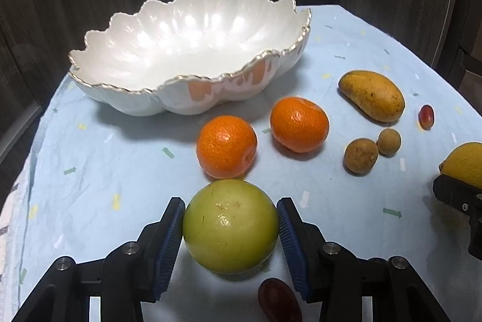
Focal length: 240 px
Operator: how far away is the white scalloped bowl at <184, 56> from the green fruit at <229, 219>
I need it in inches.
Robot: approx 10.4 inches
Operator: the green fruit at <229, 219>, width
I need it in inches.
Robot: That'd be about 1.7 inches.
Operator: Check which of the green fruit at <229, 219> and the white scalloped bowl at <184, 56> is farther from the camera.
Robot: I think the white scalloped bowl.
